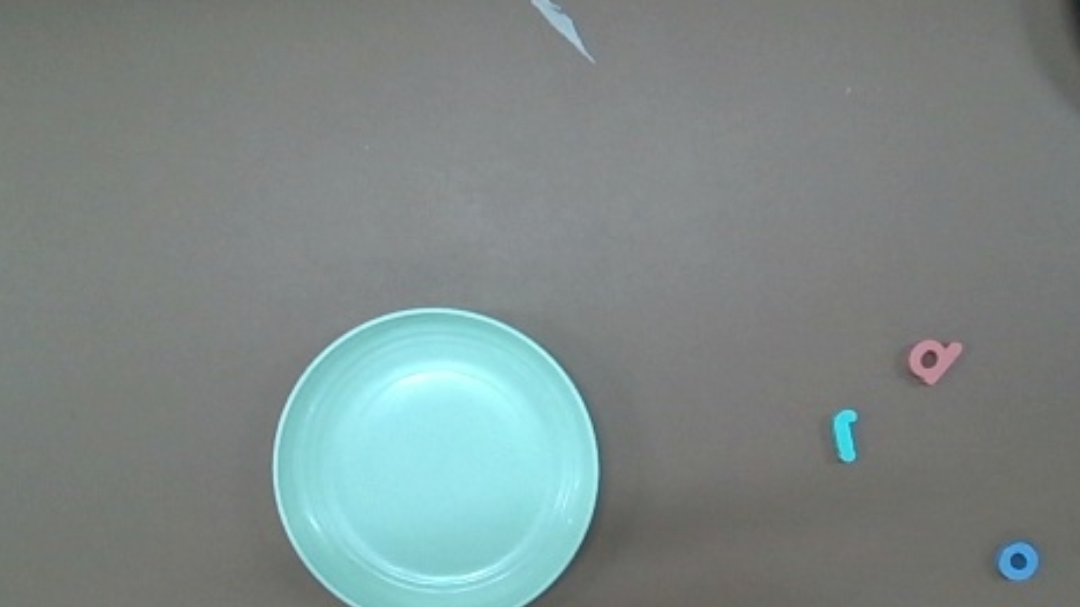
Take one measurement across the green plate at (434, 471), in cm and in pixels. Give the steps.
Actual span ≈ 19.7 cm
Edge pixels: (272, 470), (599, 470)
Apparent span = 599 - 272 = 327 px
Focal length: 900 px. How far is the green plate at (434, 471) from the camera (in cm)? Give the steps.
Distance from the camera = focal length * actual span / apparent span = 900 * 19.7 / 327 = 54.2 cm
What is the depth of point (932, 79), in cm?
56.0
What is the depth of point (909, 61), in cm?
55.9
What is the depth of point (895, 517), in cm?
57.5
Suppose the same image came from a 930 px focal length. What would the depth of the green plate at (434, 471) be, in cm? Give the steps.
Distance from the camera = focal length * actual span / apparent span = 930 * 19.7 / 327 = 56.0 cm
